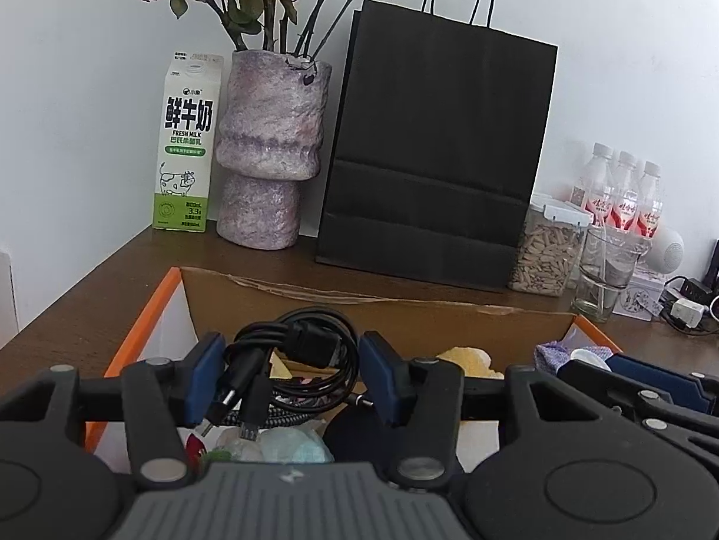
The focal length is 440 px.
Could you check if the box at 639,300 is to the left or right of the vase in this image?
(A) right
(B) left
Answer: (A)
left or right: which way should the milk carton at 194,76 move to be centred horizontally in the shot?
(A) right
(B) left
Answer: (A)
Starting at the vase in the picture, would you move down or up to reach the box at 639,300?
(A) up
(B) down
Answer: (B)
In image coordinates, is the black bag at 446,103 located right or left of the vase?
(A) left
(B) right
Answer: (B)
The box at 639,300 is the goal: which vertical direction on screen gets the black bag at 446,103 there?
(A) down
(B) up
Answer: (A)
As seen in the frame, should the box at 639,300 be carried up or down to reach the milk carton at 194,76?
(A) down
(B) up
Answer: (B)
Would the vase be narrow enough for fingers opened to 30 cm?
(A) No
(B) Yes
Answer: (B)
